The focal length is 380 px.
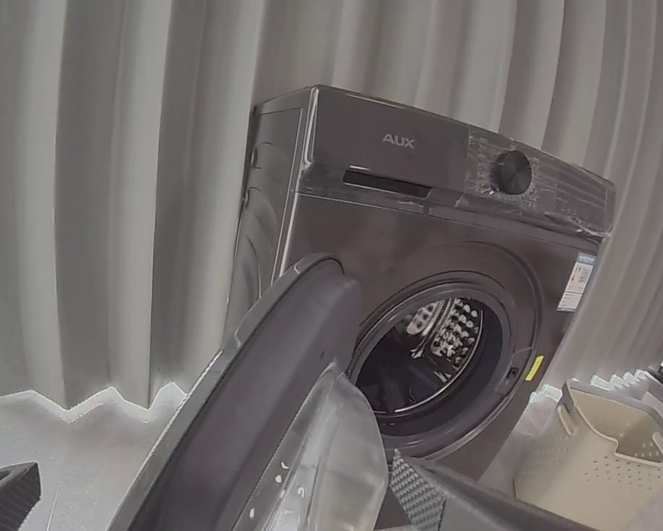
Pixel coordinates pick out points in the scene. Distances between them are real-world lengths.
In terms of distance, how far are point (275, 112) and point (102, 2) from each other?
1.435ft

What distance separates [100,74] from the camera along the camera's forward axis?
0.61 m

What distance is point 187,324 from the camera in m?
0.91

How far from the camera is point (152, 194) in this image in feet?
2.32

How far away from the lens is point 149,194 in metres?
0.71

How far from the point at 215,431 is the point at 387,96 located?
91.7 centimetres

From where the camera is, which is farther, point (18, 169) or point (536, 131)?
point (536, 131)

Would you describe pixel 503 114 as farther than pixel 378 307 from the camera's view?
Yes

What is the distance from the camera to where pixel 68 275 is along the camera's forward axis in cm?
68.3

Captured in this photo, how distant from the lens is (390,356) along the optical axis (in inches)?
33.18

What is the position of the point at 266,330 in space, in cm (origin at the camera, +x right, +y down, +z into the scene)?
(-3.2, 3.3, 18.6)

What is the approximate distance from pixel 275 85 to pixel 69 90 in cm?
42.6

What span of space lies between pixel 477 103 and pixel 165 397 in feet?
3.87

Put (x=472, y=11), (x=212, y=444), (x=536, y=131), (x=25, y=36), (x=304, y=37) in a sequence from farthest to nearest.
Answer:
(x=536, y=131)
(x=472, y=11)
(x=304, y=37)
(x=25, y=36)
(x=212, y=444)

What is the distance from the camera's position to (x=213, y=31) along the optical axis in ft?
2.22

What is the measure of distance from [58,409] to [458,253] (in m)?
1.01

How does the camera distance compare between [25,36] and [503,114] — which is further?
[503,114]

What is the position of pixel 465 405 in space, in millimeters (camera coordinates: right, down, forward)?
(266, 260, 713)

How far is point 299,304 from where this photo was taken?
0.21 m

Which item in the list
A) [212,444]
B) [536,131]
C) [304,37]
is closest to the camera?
[212,444]

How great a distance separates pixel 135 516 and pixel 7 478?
7.6 centimetres

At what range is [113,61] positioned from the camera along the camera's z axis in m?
0.62

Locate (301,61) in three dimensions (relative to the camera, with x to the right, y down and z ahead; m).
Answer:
(-0.045, -0.448, 0.782)
